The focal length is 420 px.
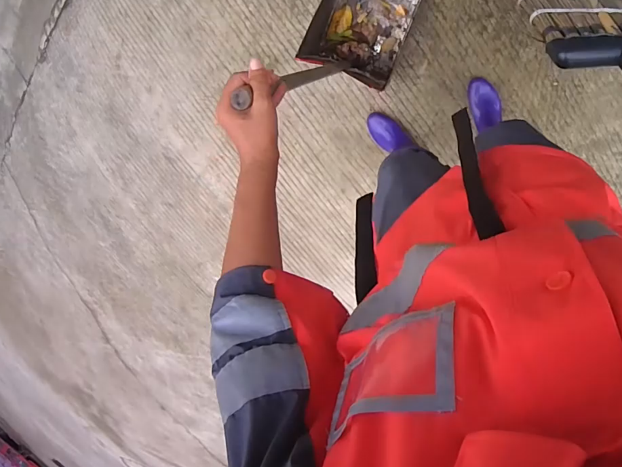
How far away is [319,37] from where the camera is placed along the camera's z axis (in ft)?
3.581

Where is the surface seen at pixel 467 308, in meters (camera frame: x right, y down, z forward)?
(0.093, 0.047, 0.238)

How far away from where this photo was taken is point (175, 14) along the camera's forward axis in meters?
1.235

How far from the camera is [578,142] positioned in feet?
3.510

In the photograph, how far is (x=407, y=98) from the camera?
3.814ft

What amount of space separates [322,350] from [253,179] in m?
0.191

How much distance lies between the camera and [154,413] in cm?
240.2

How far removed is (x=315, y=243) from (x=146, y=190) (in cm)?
74.3

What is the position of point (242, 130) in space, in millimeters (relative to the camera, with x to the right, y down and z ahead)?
(-78, -107, 440)

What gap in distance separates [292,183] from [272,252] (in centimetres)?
100.5

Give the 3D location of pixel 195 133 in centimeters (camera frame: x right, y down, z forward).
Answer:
(-42.1, -32.9, 140.6)

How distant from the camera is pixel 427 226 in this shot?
49.2cm

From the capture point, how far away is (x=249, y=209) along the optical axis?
0.428 metres

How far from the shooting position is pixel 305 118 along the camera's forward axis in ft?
4.242

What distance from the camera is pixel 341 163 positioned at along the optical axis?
1.310 m
